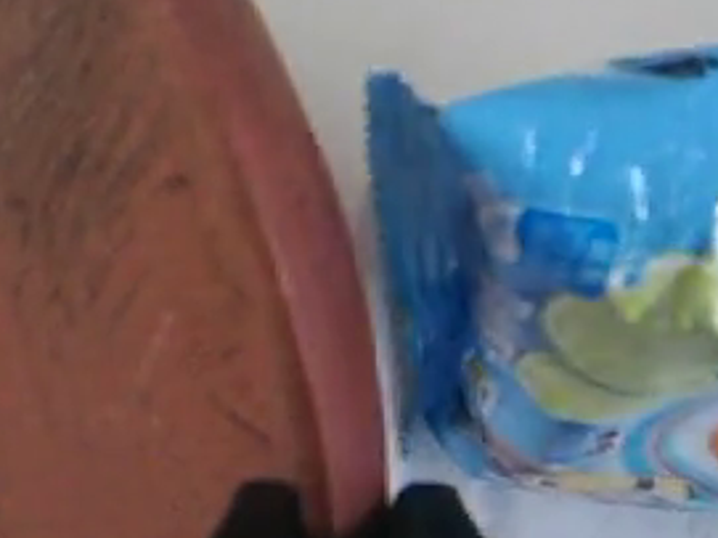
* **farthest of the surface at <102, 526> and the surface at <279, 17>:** surface at <279, 17>
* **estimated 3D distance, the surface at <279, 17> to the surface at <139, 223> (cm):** 13.3
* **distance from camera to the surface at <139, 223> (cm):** 12.3
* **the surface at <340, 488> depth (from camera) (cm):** 10.6
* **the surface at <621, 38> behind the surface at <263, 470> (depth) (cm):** 12.6
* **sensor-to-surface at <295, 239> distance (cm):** 10.0
